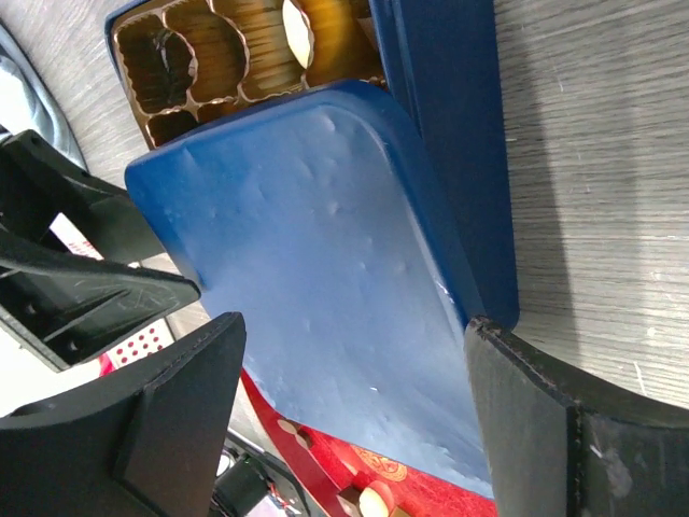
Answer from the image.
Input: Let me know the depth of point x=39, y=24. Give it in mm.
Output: 448 millimeters.
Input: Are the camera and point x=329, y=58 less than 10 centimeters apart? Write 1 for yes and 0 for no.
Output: 0
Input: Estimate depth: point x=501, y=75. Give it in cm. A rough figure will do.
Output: 17 centimeters.
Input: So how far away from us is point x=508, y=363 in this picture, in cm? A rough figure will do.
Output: 10 centimeters.
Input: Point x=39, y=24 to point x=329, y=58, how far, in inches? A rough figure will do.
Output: 17 inches.
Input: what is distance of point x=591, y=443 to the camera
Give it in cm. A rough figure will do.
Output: 7 centimeters.
